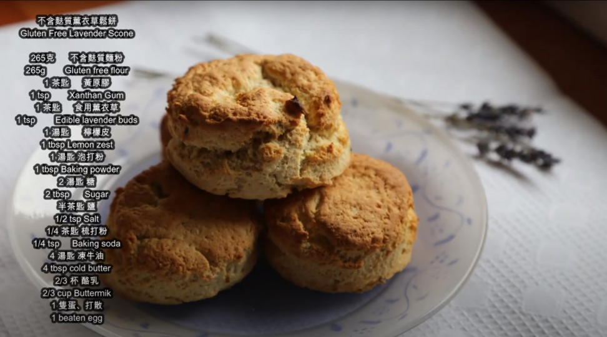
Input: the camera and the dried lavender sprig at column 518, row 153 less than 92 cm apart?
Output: yep
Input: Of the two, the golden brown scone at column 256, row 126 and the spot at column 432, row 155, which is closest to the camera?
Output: golden brown scone at column 256, row 126
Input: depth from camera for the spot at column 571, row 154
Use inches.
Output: 17.1
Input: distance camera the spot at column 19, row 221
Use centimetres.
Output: 33.6
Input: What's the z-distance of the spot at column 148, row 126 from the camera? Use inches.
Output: 15.6
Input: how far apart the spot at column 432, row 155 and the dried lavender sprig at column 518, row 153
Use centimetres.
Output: 6.0
